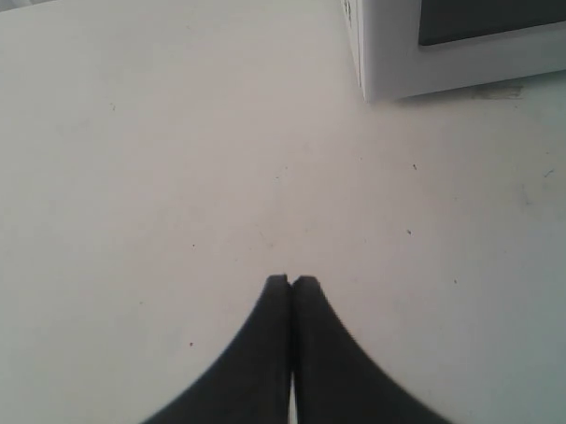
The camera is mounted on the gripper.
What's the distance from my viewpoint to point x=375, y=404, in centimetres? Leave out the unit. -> 6.6
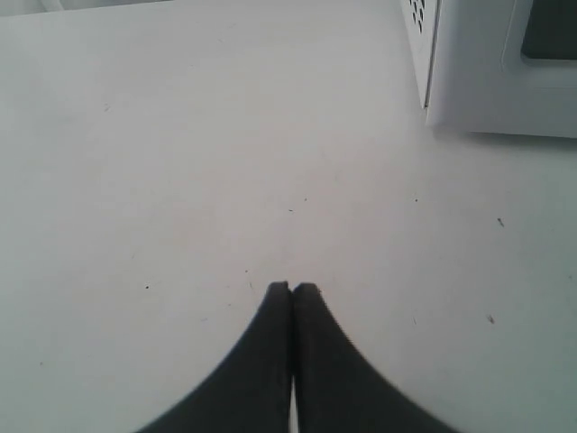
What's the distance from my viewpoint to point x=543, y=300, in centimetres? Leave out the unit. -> 25.3
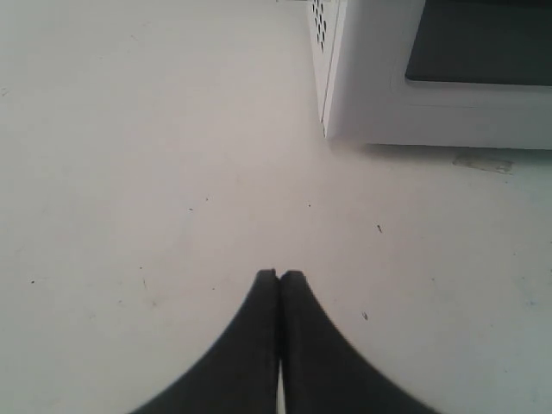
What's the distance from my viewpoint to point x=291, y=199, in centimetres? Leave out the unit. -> 34.0
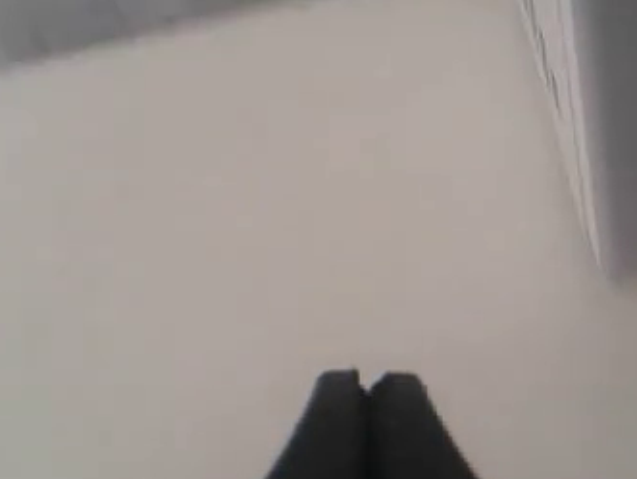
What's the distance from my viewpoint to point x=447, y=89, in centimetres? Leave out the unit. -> 68.6
